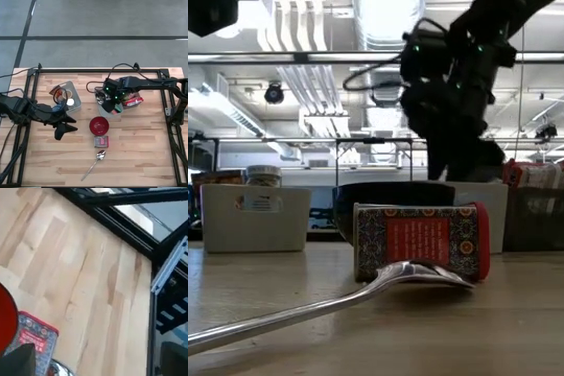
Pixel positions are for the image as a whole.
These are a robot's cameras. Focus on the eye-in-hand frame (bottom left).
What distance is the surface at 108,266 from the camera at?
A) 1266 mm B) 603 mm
B
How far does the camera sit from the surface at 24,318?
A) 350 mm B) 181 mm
A
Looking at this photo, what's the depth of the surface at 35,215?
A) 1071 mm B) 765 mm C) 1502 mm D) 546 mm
D
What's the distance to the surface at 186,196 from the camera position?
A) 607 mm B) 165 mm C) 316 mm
A
